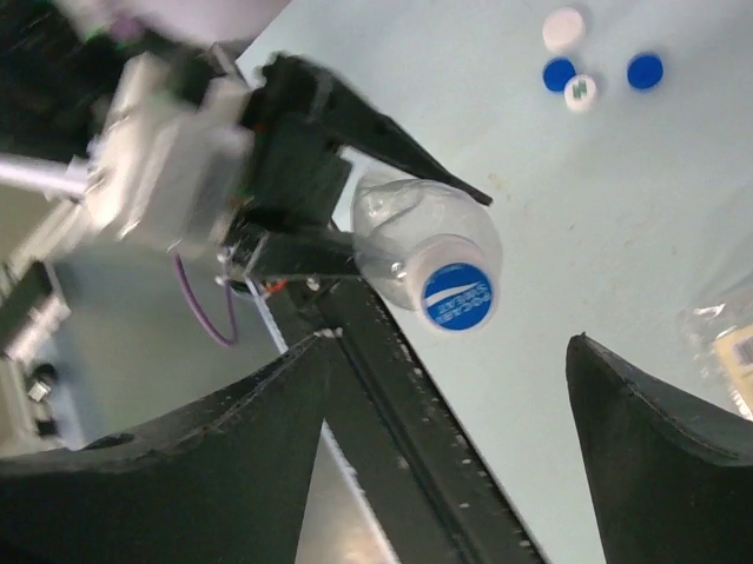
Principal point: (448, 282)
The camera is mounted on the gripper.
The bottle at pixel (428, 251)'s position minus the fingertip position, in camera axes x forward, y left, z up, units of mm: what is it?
(33, 7, 29)
